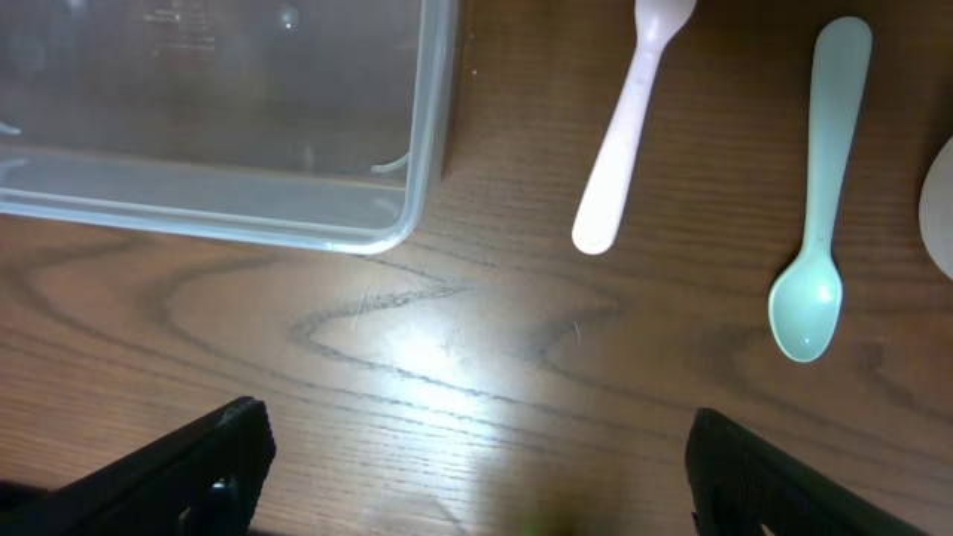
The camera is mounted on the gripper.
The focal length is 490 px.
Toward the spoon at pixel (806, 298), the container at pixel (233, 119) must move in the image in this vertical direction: down.
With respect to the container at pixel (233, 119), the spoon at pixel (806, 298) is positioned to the right in the frame.
